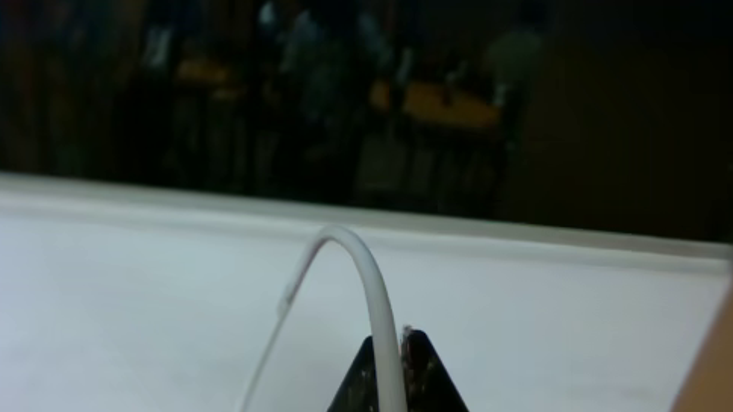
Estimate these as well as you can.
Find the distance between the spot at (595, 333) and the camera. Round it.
71 centimeters.
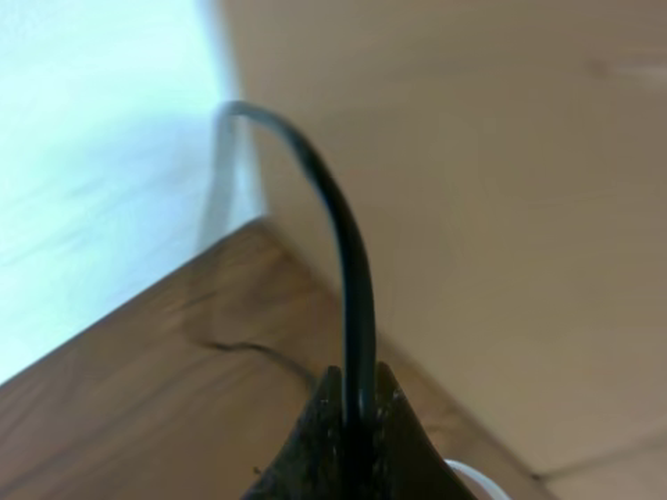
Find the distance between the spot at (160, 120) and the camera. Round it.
38 centimeters.
